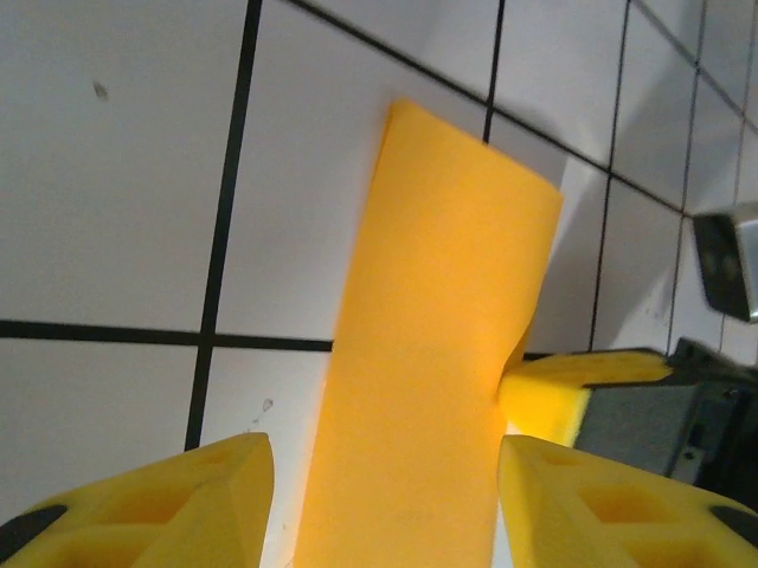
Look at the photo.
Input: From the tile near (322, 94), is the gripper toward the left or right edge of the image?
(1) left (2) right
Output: (2) right
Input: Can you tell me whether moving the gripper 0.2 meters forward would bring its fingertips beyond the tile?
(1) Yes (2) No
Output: (1) Yes
